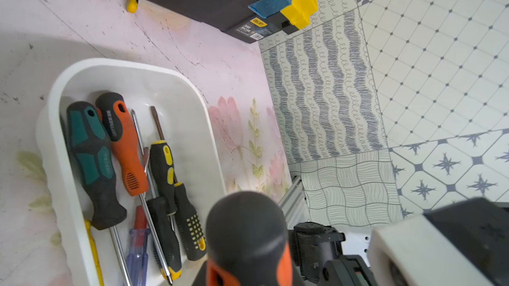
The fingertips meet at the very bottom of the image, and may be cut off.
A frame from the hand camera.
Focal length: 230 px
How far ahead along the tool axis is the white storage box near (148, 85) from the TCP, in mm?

199 millimetres

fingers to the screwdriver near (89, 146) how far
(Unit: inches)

7.0 inches

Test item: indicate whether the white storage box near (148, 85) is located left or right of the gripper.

Left

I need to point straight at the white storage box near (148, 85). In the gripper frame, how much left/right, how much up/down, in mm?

Left: 113 millimetres and up: 25 millimetres

